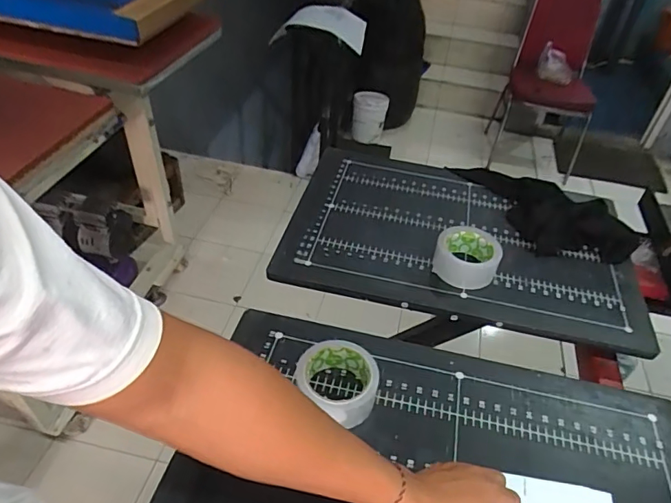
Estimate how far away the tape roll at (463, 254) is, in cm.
77.4
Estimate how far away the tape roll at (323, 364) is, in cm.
58.9
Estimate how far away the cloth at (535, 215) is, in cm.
88.9
